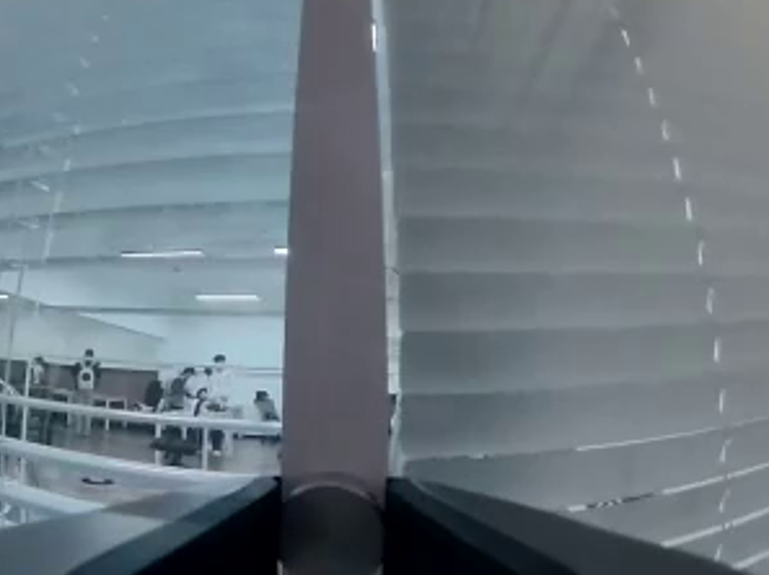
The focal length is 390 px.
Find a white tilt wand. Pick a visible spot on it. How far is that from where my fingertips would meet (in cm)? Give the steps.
Where the fingertips would meet: at (309, 472), depth: about 10.7 cm
White tilt wand: at (335, 151), depth: about 11.3 cm
Forward = object depth - fingertip depth = 11.3 - 10.7 = 0.6 cm
Right of the fingertips: about 0.7 cm
Down from the fingertips: about -9.4 cm
Straight-line distance = sqrt(forward^2 + right^2 + down^2) = sqrt(0.6^2 + 0.7^2 + (-9.4)^2) = 9.4 cm
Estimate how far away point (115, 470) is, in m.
0.147
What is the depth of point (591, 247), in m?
0.150
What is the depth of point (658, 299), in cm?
14.3
